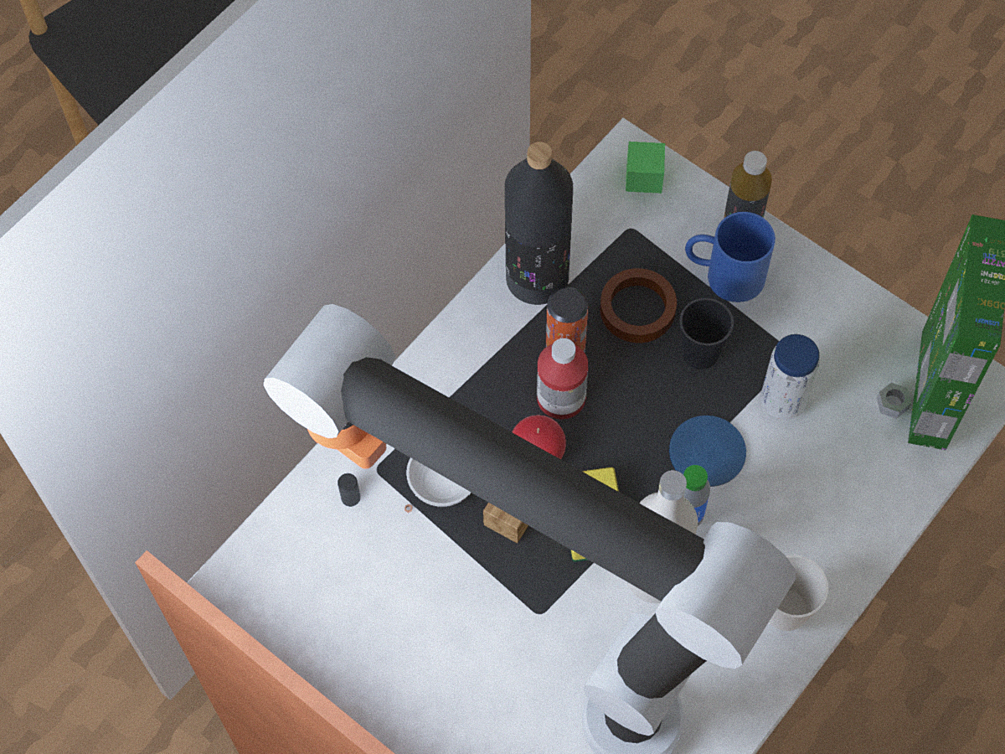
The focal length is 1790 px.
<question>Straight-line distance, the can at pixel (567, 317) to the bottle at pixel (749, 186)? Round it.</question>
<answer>0.3 m</answer>
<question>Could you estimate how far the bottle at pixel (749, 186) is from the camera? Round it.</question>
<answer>2.4 m</answer>
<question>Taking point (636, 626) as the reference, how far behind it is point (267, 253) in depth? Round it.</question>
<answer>0.3 m</answer>
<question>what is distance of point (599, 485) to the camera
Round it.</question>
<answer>1.7 m</answer>
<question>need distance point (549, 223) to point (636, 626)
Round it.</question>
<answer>0.6 m</answer>
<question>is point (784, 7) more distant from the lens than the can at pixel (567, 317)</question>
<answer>yes</answer>
